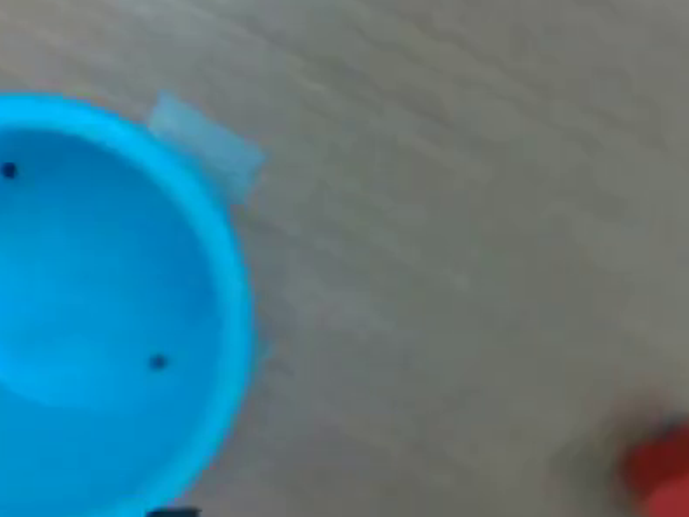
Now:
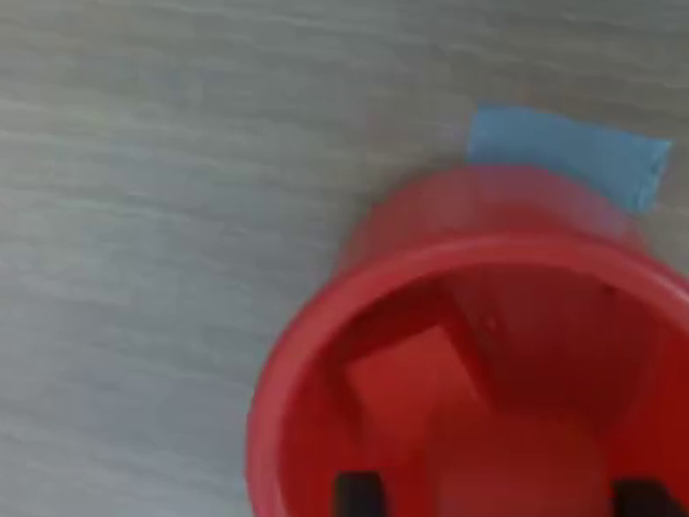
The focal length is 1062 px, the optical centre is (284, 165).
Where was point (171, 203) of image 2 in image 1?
out of view
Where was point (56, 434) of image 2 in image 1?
out of view
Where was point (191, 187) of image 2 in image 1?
out of view
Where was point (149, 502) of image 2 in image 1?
out of view
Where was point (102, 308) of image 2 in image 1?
out of view
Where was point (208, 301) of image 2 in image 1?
out of view
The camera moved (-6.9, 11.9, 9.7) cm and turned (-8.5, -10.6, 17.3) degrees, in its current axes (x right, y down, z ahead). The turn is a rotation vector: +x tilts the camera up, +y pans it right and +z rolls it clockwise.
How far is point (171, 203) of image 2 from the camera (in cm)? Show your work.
In image 1: out of view, so can't triangulate
Depth by eye ≈ 26.7 cm
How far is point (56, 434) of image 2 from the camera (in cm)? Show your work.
In image 1: out of view, so can't triangulate
Depth by eye ≈ 29.1 cm
